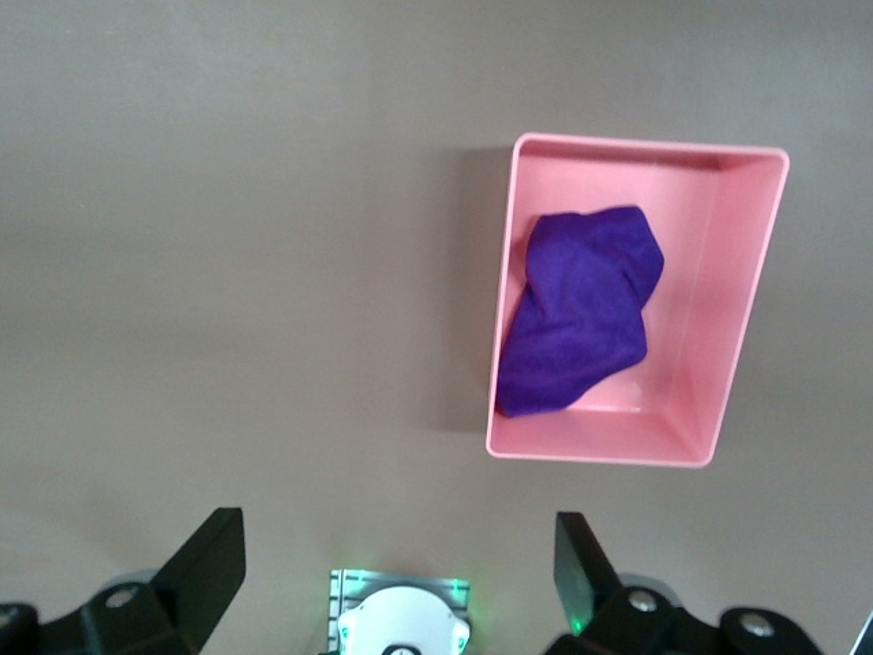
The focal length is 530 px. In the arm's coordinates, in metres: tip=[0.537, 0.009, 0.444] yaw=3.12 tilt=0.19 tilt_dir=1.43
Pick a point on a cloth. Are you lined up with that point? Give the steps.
Cloth: pixel (595, 265)
Going straight down, the gripper lands at: (435, 261)
Gap right in the picture ≈ 0.170 m
Gap up in the picture ≈ 0.001 m
Picture right, in the arm's axes = (cos(yaw), sin(yaw)) = (cos(3.12), sin(3.12)) = (-1.000, 0.022)
Picture up, in the arm's axes = (-sin(yaw), cos(yaw)) = (-0.022, -1.000)
Move = gap right × picture right + gap up × picture up = 0.170 × (-1.000, 0.022) + 0.001 × (-0.022, -1.000) = (-0.170, 0.003) m
Goal = tip + move = (0.537, 0.009) + (-0.170, 0.003) = (0.367, 0.012) m
Distance to move = √((-0.170)² + 0.003²) = 0.170 m
Lined up (within 0.02 m)? 0.170 ≥ 0.02, so no
